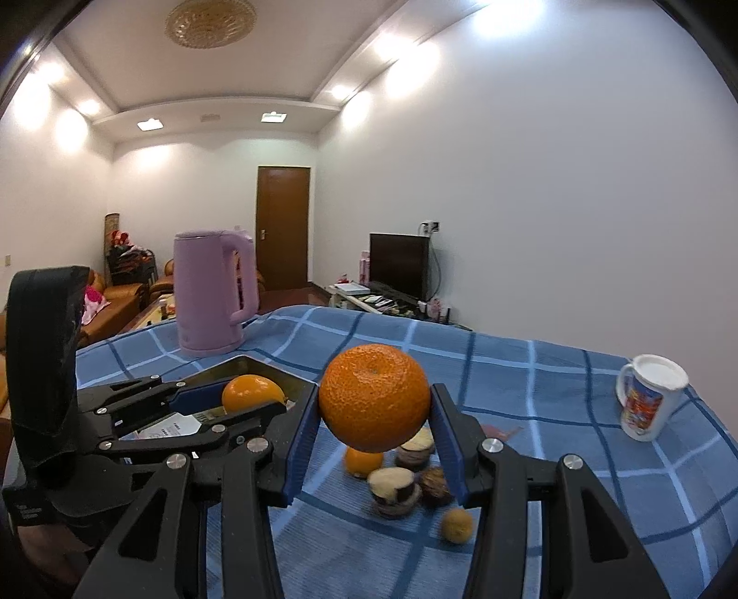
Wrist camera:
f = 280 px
the point at column 279, row 302 range from camera	3.72 metres
measured depth of the point at column 435, row 302	1.87 metres
the point at column 471, row 124 depth estimate	1.39 metres
true distance the point at column 516, row 440 to the point at column 598, row 311	1.08 metres
the point at column 598, row 311 depth estimate	0.95 metres
estimated 3D distance, the point at column 279, row 302 to the point at column 471, row 124	3.16 metres
farthest of the point at column 514, row 120 and the point at column 332, row 90	The point at column 332, row 90
the point at column 516, row 440 z-depth	0.28 metres
